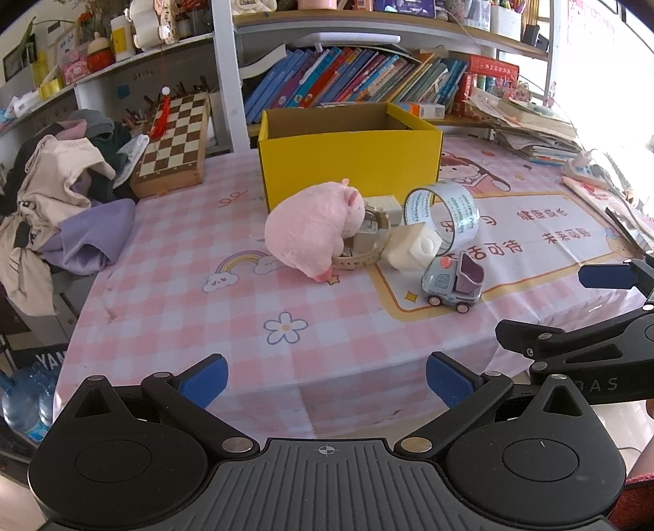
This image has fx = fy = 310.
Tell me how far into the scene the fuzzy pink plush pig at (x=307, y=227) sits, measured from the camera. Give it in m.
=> Estimated at 0.282 metres.
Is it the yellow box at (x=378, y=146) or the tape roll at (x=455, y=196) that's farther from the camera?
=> The farther one is the yellow box.
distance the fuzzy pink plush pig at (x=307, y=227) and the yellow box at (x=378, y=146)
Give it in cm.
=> Around 15.8 centimetres, point to point.
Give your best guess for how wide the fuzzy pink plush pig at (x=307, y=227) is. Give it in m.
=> The fuzzy pink plush pig at (x=307, y=227): about 0.073 metres.
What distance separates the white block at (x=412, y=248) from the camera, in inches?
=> 11.0 inches or so.
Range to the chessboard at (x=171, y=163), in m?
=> It's roughly 0.492 metres from the lens.
